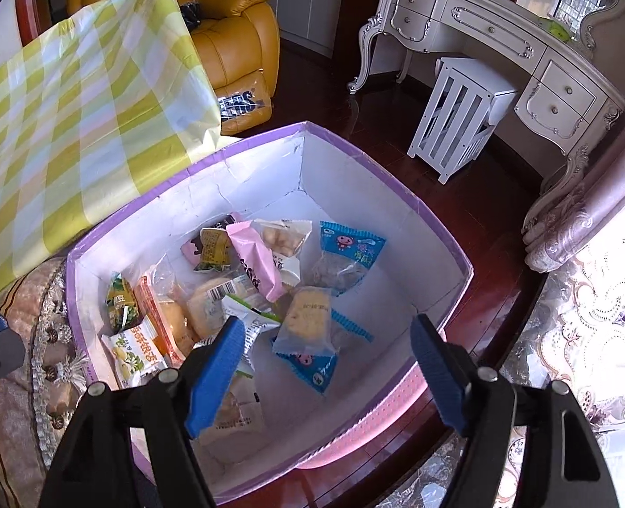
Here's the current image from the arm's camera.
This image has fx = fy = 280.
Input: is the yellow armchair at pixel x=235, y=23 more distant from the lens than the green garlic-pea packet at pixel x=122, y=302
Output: yes
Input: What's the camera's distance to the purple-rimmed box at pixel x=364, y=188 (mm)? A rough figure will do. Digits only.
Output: 283
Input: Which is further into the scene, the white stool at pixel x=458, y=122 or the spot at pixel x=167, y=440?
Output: white stool at pixel x=458, y=122
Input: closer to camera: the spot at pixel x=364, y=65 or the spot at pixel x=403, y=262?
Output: spot at pixel x=403, y=262
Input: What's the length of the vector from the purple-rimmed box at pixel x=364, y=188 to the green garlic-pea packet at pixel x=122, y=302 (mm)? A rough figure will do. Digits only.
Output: 270
